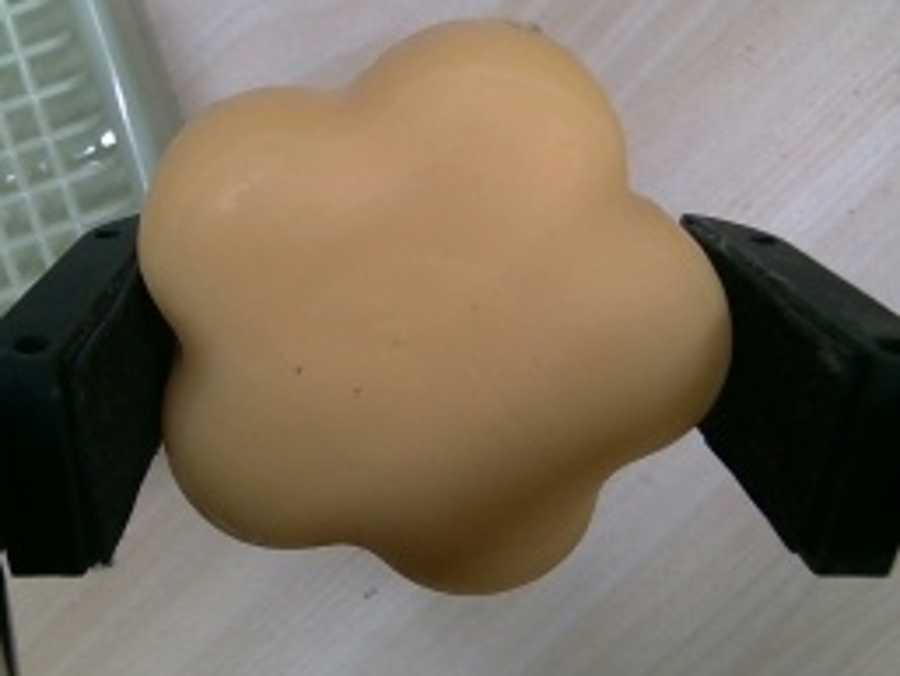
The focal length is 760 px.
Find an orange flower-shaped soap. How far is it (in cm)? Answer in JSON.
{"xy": [446, 313], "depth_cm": 7.5}
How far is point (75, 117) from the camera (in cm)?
17.8
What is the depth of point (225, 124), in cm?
7.6
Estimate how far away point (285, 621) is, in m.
0.18
